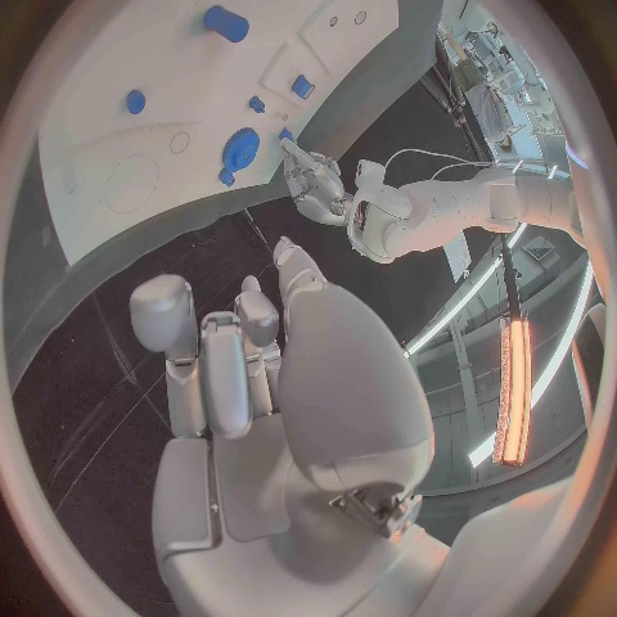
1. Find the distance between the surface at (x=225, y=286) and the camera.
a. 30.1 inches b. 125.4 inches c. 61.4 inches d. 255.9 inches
a
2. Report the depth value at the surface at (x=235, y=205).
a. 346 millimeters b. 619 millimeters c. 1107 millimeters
a
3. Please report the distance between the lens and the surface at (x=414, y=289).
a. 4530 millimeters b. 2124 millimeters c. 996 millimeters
c
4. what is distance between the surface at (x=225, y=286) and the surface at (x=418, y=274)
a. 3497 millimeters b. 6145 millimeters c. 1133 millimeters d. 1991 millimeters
c
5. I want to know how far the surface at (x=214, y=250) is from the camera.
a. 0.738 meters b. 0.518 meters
a
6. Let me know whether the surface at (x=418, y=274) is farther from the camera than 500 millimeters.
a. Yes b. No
a
